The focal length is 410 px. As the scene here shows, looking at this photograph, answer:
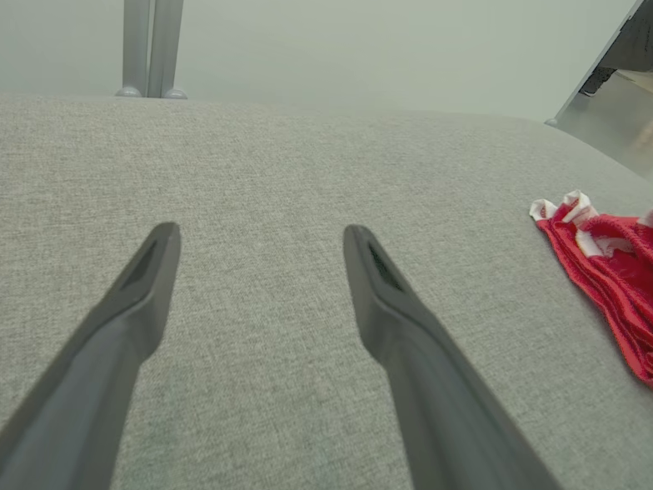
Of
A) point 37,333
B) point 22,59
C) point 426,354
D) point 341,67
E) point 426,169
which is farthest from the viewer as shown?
point 341,67

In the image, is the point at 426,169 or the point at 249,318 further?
the point at 426,169

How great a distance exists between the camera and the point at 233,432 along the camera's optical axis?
0.438 ft

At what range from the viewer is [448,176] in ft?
1.084

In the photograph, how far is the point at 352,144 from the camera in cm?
32.7

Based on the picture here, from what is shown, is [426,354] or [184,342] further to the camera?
[184,342]

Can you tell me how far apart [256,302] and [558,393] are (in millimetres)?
140

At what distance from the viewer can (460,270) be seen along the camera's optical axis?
0.791ft

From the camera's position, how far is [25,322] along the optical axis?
128 mm

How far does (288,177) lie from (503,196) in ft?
0.580

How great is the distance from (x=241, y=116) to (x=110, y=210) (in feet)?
0.528

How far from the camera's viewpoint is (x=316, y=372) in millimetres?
161

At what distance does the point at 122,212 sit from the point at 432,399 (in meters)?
0.166

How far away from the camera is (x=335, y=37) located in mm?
647

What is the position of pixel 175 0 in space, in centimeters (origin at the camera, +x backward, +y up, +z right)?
(-49.1, 32.7, -19.8)

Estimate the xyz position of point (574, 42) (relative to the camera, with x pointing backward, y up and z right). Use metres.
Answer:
(-0.923, 0.432, 0.521)

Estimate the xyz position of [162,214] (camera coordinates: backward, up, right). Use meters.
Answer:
(-0.190, 0.015, -0.080)

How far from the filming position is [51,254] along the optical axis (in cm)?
15.1

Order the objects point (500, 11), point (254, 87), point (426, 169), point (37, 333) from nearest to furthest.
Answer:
point (37, 333)
point (426, 169)
point (254, 87)
point (500, 11)

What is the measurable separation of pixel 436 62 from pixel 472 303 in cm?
68.8

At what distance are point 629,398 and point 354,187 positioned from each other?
17.3 cm

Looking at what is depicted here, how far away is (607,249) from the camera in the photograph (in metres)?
0.292

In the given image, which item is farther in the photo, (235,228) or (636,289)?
(636,289)
